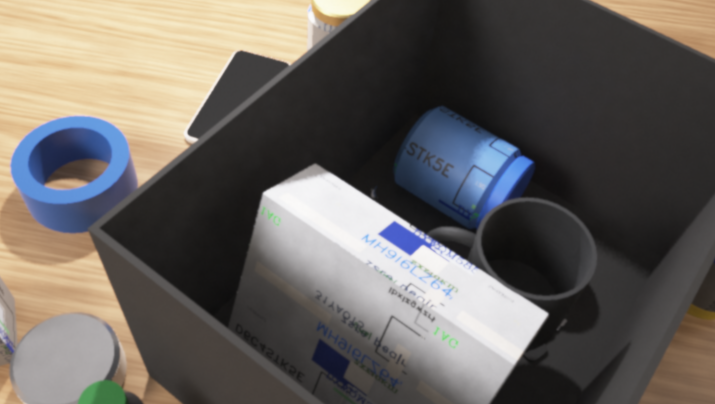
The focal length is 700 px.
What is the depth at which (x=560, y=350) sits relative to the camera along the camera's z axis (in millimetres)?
621

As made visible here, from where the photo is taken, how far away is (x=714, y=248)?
43.0cm

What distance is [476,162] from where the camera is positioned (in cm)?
63.1

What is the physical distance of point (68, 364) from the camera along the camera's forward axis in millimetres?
543

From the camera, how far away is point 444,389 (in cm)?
45.5

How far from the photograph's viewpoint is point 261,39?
32.87 inches

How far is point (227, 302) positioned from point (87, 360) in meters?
0.128

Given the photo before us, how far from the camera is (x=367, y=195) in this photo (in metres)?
0.705

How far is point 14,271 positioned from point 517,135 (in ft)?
1.628

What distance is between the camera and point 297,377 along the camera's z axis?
0.533m

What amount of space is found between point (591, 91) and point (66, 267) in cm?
49.7

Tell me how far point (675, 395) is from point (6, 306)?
57.5cm

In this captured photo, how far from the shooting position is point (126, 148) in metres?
0.659

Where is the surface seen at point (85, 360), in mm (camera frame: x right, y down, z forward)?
(-216, 126, 546)

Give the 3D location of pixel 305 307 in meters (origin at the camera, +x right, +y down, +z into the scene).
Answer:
(-0.037, 0.076, 0.498)

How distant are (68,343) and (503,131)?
45.2 centimetres

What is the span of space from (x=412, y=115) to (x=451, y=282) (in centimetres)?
34.5

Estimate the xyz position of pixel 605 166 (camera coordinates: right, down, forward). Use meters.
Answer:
(0.232, -0.033, 0.661)
